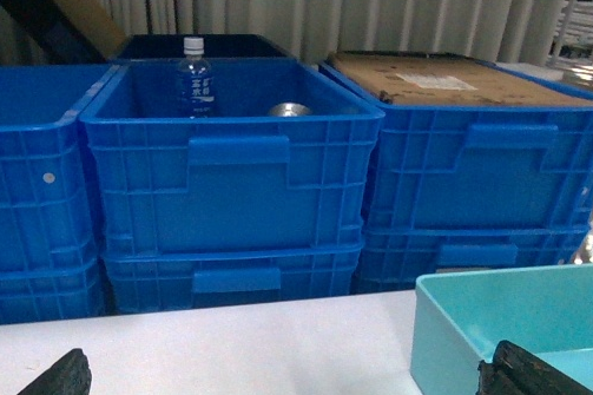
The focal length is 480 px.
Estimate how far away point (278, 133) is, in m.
0.49
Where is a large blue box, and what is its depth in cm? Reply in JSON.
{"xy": [229, 278], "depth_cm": 55.7}
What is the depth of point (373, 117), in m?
0.50
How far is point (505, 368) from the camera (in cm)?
9.7
